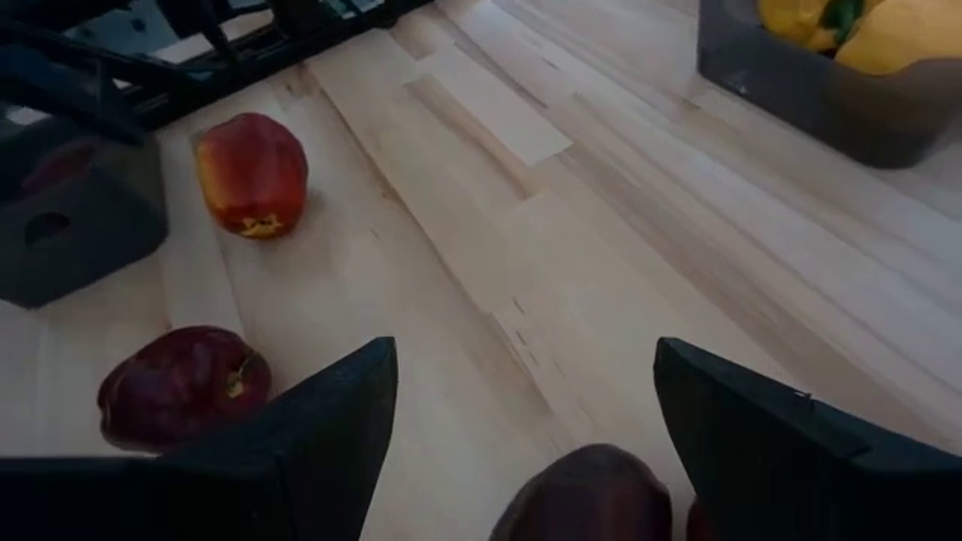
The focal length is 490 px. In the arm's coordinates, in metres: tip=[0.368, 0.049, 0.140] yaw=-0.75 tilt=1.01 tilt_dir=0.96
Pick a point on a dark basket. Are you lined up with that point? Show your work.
Dark basket: at (880, 117)
Where the gripper would land if it went straight down: (567, 472)
Error right in the picture ≈ 0.204 m
Error up in the picture ≈ 0.199 m
Picture right, in the arm's axes = (cos(yaw), sin(yaw)) = (cos(-0.75), sin(-0.75)) = (0.732, -0.682)
Picture up, in the arm's axes = (-sin(yaw), cos(yaw)) = (0.682, 0.732)
Move = error right × picture right + error up × picture up = 0.204 × (0.732, -0.682) + 0.199 × (0.682, 0.732) = (0.285, 0.007) m
Goal = tip + move = (0.368, 0.049) + (0.285, 0.007) = (0.653, 0.056) m
Length of the move = √(0.285² + 0.007²) = 0.285 m
Lined up (within 0.02 m)? 0.285 ≥ 0.02, so no
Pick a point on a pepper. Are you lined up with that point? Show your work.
Pepper: at (910, 30)
Where the gripper would land if it went straight down: (567, 472)
Error right in the picture ≈ 0.215 m
Error up in the picture ≈ 0.223 m
Picture right, in the arm's axes = (cos(yaw), sin(yaw)) = (cos(-0.75), sin(-0.75)) = (0.732, -0.682)
Picture up, in the arm's axes = (-sin(yaw), cos(yaw)) = (0.682, 0.732)
Move = error right × picture right + error up × picture up = 0.215 × (0.732, -0.682) + 0.223 × (0.682, 0.732) = (0.309, 0.017) m
Goal = tip + move = (0.368, 0.049) + (0.309, 0.017) = (0.677, 0.066) m
Length of the move = √(0.309² + 0.017²) = 0.309 m
Lined up (within 0.02 m)? 0.309 ≥ 0.02, so no
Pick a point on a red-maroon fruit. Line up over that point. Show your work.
Red-maroon fruit: at (191, 382)
Where the gripper would land if it went straight down: (567, 472)
Error right in the picture ≈ -0.181 m
Error up in the picture ≈ 0.050 m
Picture right, in the arm's axes = (cos(yaw), sin(yaw)) = (cos(-0.75), sin(-0.75)) = (0.732, -0.682)
Picture up, in the arm's axes = (-sin(yaw), cos(yaw)) = (0.682, 0.732)
Move = error right × picture right + error up × picture up = -0.181 × (0.732, -0.682) + 0.050 × (0.682, 0.732) = (-0.098, 0.160) m
Goal = tip + move = (0.368, 0.049) + (-0.098, 0.160) = (0.270, 0.209) m
Length of the move = √((-0.098)² + 0.160²) = 0.188 m
Lined up before moving (within 0.02 m)? 0.188 ≥ 0.02, so no
